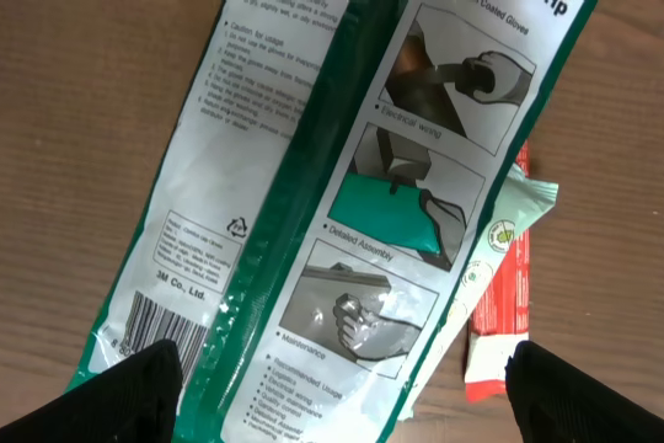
Need the left-right offset of the red packet at pixel (498, 332) wrt the fingertips.
a: 7.3 cm to the right b: 7.3 cm to the left
a: 7.3 cm to the right

